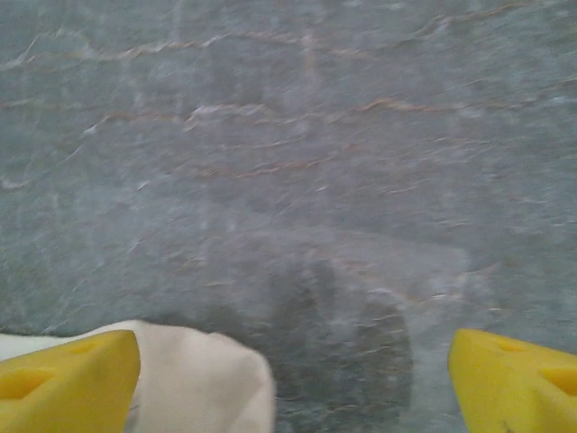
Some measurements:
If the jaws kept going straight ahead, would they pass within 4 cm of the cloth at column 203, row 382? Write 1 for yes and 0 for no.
0
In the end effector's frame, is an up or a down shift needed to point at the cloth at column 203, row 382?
down
